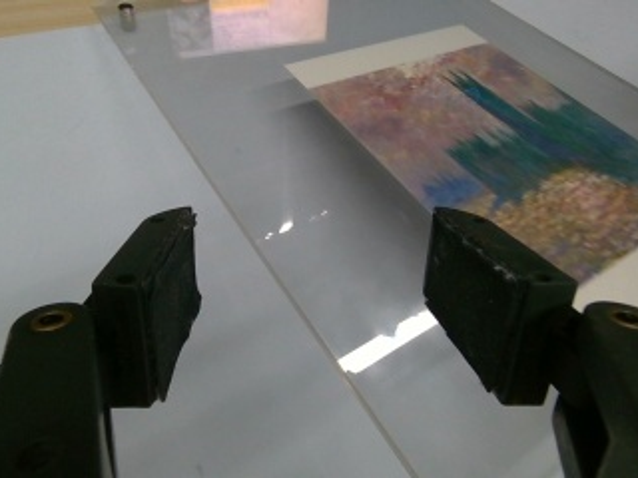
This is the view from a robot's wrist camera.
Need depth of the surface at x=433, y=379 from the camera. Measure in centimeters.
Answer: 18.5 centimeters
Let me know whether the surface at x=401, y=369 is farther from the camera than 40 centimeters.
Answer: no
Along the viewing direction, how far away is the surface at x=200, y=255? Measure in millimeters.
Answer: 182 millimeters
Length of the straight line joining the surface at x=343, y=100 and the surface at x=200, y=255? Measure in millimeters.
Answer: 99 millimeters
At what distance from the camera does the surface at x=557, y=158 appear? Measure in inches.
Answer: 8.1 inches
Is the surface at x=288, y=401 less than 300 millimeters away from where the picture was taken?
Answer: yes
